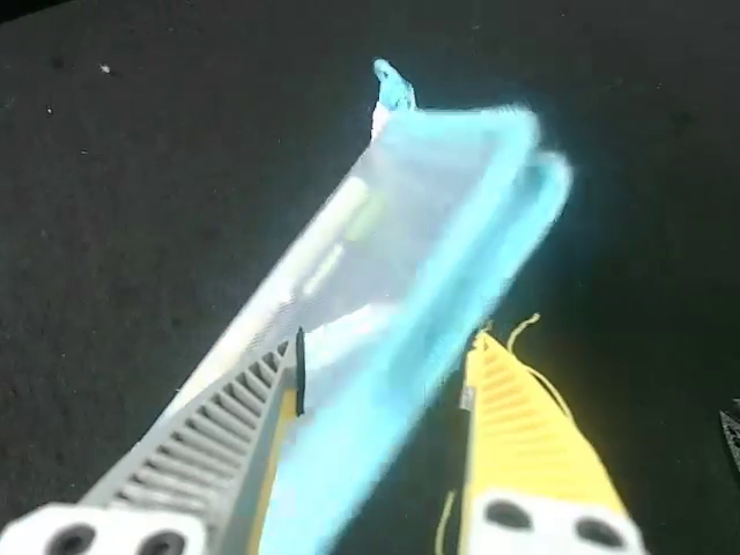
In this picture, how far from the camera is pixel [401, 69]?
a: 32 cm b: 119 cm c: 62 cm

a

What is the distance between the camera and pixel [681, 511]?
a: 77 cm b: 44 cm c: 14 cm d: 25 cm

d

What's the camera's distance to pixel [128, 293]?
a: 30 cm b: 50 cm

a

